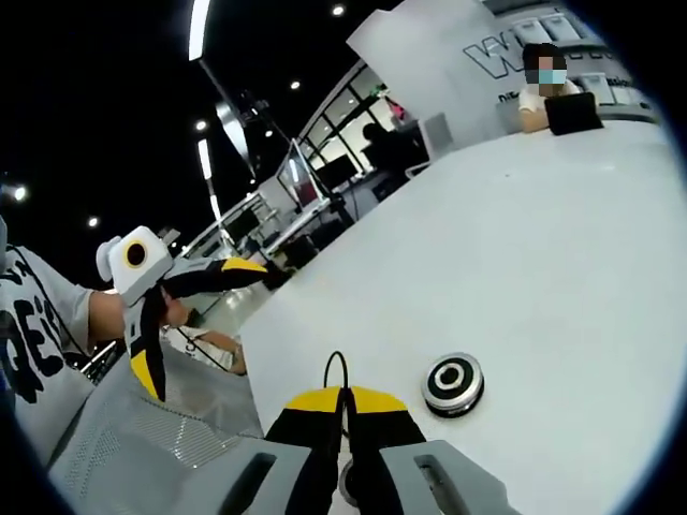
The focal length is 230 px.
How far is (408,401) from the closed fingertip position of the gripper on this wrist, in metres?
0.060

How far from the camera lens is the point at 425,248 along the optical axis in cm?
33.0

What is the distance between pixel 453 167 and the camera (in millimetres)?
654

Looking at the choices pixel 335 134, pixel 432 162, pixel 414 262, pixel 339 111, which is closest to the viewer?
pixel 414 262

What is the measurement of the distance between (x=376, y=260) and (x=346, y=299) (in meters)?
0.102

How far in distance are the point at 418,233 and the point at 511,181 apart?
0.749ft

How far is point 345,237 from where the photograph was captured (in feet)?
2.192

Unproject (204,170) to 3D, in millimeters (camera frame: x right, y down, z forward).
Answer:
(-2062, -1518, 2595)

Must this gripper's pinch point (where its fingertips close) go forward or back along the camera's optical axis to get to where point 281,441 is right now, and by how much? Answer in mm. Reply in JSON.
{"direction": "back", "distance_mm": 70}

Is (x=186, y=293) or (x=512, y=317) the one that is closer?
(x=512, y=317)

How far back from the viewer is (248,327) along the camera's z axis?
0.521 m

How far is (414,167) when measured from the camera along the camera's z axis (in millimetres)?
1598

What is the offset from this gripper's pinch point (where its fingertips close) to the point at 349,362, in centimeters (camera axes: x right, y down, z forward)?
(0.0, 3.0, 9.9)

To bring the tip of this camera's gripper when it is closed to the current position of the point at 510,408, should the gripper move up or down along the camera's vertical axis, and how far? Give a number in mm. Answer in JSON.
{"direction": "down", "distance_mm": 21}

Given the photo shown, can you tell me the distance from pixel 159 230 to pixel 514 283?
4.643m

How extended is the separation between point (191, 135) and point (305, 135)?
2504 millimetres

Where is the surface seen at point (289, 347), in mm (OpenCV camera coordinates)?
(-85, 110, 322)

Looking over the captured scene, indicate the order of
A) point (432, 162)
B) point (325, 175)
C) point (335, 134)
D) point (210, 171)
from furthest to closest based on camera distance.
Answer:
point (335, 134)
point (210, 171)
point (325, 175)
point (432, 162)

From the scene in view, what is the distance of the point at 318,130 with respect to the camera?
12.234ft

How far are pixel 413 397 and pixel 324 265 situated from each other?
438mm

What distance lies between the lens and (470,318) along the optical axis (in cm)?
17.7

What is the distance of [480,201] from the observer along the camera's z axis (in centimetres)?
34.5

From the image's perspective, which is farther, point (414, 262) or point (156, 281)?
point (414, 262)

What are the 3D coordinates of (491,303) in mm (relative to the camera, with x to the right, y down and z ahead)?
(131, 26, 174)

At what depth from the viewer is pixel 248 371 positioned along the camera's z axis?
0.328 m

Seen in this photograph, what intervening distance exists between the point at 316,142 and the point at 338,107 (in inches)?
39.96

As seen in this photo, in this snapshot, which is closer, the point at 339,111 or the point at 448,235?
the point at 448,235
